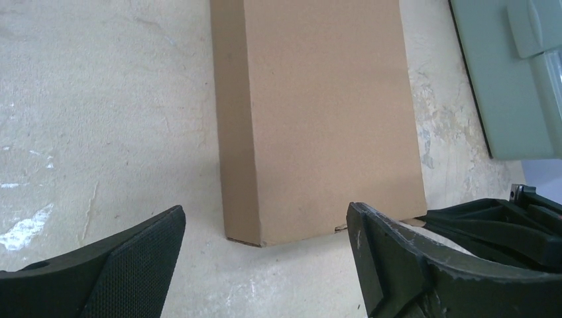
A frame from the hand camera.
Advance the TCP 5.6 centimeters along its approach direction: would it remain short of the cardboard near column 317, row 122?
yes
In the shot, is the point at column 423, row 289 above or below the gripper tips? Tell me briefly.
In the shot, the point at column 423, row 289 is below the gripper tips.
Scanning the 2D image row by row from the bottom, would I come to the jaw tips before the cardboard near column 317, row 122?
Yes.
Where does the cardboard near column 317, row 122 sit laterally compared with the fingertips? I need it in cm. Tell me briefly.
3.2 centimeters to the right, more or less.
